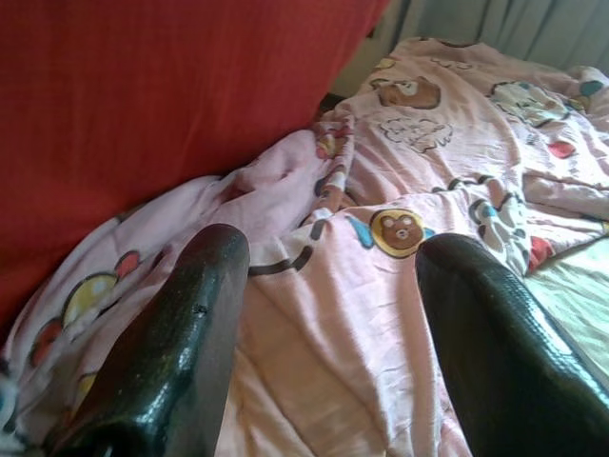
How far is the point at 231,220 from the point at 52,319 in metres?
0.19

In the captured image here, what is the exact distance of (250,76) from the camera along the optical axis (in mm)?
418

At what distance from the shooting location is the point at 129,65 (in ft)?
0.92

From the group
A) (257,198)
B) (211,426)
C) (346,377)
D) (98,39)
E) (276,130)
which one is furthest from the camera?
(276,130)

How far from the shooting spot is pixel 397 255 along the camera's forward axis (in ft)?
1.42

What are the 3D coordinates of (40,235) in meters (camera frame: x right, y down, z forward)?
(-0.226, 0.008, 0.324)

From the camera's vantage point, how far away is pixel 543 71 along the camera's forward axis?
1.09 meters

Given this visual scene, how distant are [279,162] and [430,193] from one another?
223mm

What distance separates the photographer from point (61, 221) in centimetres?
33.7

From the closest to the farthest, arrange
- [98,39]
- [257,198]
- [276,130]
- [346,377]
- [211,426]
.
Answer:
[211,426]
[98,39]
[346,377]
[257,198]
[276,130]

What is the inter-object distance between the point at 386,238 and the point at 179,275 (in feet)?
1.29

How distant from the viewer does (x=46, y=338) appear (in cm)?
33.5

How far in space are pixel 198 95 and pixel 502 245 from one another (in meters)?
0.41

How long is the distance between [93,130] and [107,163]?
4.8 cm

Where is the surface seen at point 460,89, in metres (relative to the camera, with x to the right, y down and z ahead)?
(0.375, -0.333, 0.931)

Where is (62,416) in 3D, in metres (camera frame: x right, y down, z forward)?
(-0.210, 0.164, 0.327)

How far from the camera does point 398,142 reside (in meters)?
0.72

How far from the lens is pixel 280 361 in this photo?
324 mm

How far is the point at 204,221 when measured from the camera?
1.402 feet

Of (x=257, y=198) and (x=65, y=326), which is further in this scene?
(x=257, y=198)

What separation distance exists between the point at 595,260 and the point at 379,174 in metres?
0.35

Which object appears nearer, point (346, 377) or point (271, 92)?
point (346, 377)

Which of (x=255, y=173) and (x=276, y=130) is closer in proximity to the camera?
(x=255, y=173)
